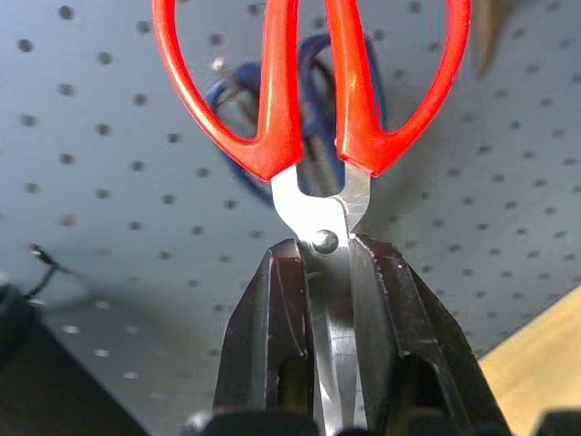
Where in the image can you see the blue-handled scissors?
(318,94)

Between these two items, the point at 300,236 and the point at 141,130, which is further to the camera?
the point at 141,130

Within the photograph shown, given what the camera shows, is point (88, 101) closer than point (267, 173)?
No

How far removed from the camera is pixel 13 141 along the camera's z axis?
0.196 m

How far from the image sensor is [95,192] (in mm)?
211

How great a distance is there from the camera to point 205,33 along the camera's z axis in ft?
0.632

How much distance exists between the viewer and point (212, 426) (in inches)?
1.82

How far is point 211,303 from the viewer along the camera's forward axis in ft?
0.828

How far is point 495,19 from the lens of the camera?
219 mm

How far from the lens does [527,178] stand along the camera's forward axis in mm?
263

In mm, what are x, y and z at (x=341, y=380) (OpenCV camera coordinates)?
(13, 41, 100)

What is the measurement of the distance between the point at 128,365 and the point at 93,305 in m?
0.051

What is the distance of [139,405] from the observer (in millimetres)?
273

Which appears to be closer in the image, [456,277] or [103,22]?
[103,22]

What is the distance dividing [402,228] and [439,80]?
0.548 ft

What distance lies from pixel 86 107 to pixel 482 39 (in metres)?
0.217

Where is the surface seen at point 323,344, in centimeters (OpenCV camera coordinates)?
(0.8, 3.2, 10.0)

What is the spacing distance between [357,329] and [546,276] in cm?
27.4
